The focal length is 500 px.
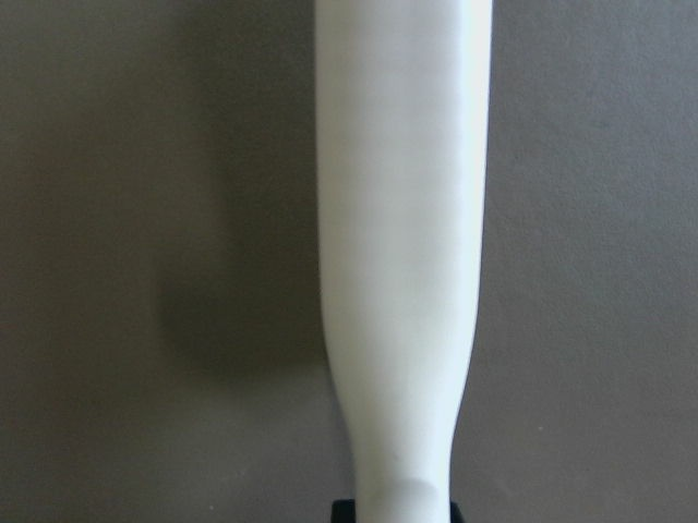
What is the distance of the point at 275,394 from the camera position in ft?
0.614

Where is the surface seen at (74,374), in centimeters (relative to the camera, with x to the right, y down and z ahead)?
(-10.2, 4.2, 18.6)

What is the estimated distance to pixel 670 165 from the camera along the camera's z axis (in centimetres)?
17.7

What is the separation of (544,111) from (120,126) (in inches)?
5.80

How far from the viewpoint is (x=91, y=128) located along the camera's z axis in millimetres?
176

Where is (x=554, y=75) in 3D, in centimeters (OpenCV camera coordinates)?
(7.0, -6.3, 17.3)

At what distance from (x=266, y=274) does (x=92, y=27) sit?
103 mm

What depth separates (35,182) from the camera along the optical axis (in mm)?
178

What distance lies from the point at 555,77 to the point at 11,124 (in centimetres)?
18.9

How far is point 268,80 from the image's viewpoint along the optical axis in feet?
0.569

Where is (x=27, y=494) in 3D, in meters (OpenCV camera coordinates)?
(-0.123, 0.090, 0.192)

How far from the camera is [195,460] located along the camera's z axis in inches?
7.49

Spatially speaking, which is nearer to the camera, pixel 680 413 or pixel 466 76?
pixel 466 76

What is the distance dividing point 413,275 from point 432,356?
0.065 feet

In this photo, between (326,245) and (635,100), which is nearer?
(326,245)

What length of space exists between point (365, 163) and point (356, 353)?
45 mm

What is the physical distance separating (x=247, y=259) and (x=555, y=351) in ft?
0.385

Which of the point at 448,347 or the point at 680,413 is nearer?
the point at 448,347

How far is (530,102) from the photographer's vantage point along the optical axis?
0.572 feet

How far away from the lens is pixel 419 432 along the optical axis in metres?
0.119

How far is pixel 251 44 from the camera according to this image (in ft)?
0.565
